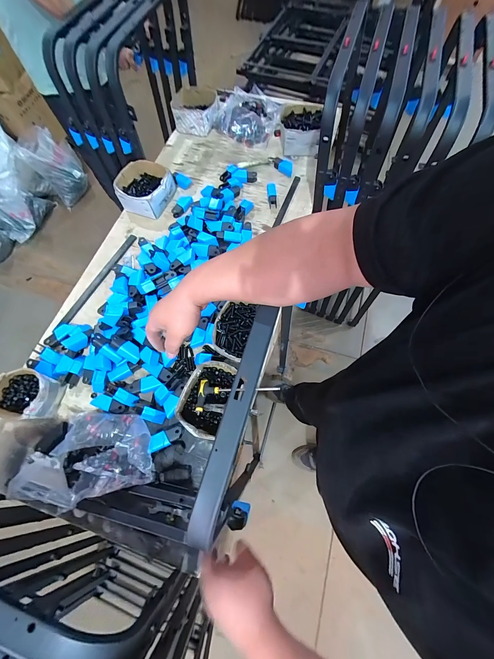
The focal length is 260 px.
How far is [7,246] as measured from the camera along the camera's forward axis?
1.911 m

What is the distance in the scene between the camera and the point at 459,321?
0.665 feet

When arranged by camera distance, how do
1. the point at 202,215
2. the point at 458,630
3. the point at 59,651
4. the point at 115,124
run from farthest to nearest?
the point at 115,124, the point at 202,215, the point at 59,651, the point at 458,630

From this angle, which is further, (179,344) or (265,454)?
(265,454)

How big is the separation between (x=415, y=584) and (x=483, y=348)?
21.3 cm

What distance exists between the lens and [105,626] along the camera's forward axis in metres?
0.988

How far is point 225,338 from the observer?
0.619 meters

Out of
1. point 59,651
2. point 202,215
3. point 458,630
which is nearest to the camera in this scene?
point 458,630

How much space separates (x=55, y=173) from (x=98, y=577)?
2566 millimetres

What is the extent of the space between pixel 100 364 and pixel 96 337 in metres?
0.069

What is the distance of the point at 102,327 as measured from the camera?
26.27 inches

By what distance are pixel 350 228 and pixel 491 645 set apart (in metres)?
0.346

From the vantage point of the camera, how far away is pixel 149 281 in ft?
2.211

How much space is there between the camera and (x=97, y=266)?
82.7 cm

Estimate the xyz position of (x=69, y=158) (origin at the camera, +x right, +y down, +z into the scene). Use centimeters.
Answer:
(-146.2, -141.1, 212.2)

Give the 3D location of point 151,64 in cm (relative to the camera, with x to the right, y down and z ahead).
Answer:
(-45.0, -125.2, 121.9)

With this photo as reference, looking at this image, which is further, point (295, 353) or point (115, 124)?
point (295, 353)

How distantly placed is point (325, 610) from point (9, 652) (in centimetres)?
127.1

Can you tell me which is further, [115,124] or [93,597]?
[93,597]

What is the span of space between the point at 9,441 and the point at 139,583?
36.91 inches

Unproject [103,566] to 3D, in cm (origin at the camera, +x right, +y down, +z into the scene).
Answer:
(-60.8, 100.6, 109.5)

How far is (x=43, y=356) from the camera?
667 mm

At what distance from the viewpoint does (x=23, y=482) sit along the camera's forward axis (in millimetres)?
507
